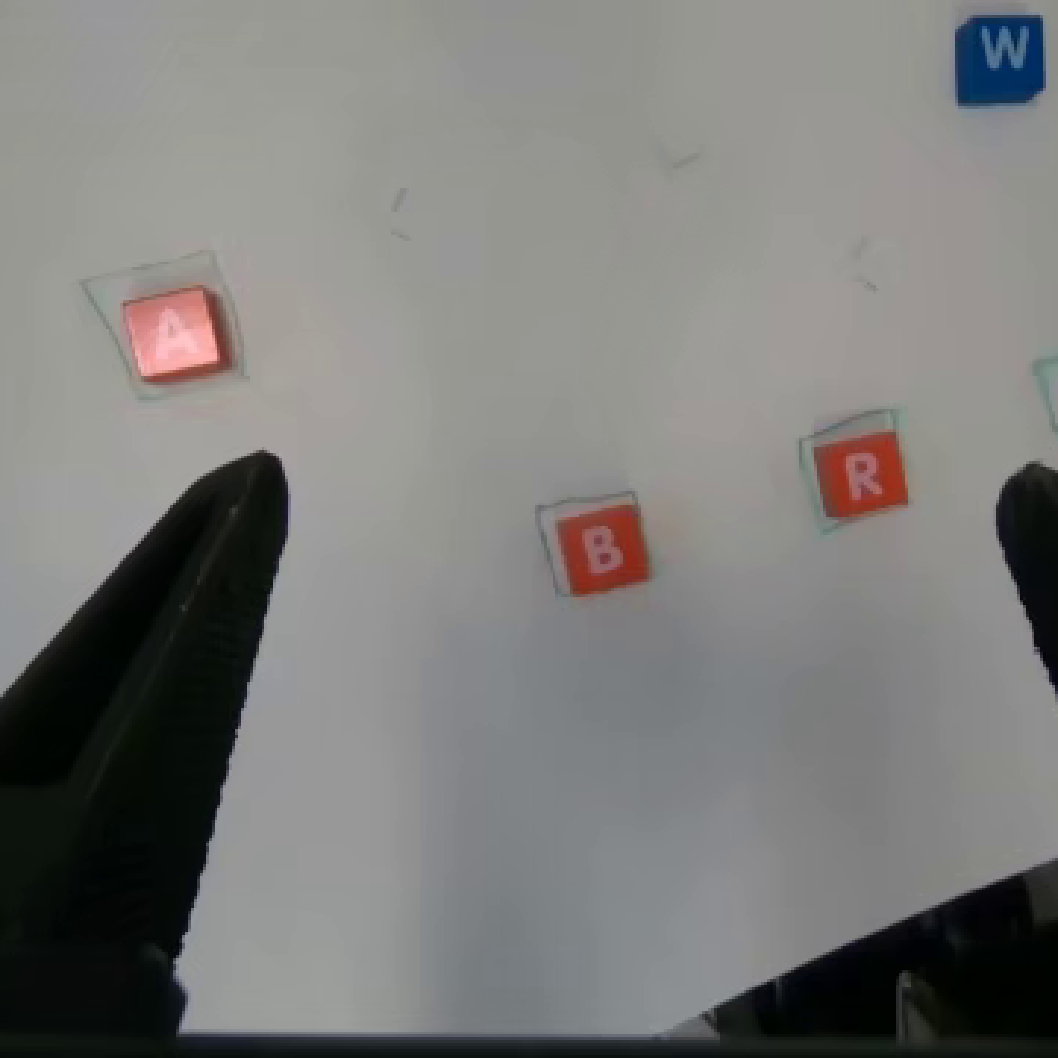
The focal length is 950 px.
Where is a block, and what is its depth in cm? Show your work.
Position in the image: (994, 69)
Edges: (956, 60), (1044, 60)
Size in the image = 1044 − 956 = 88 px
True size ≈ 3.5 cm
Distance from the camera = focal length × true size / size in the image = 950 × 3.5 / 88 = 37.8 cm
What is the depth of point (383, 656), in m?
0.370
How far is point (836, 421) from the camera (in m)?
0.385
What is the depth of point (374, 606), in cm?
36.9
